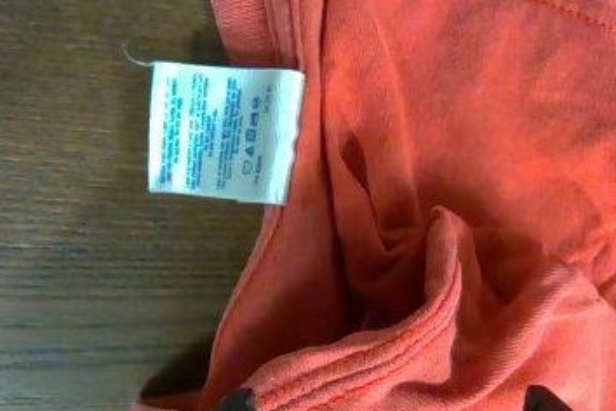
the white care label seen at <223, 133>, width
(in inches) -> 1.4
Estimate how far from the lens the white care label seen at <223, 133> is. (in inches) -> 5.7
